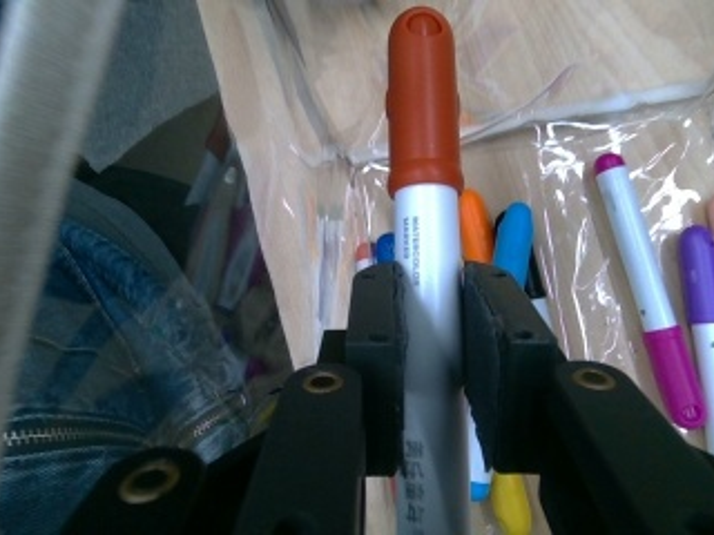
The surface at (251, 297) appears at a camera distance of 0.32 m.
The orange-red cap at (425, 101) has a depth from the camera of 0.12 m.
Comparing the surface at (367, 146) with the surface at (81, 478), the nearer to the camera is the surface at (81, 478).
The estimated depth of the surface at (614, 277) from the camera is 0.23 m.
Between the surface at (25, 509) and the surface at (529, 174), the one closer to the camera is the surface at (25, 509).
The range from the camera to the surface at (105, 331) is 0.30 m.
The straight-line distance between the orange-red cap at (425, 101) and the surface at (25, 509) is 0.22 m.
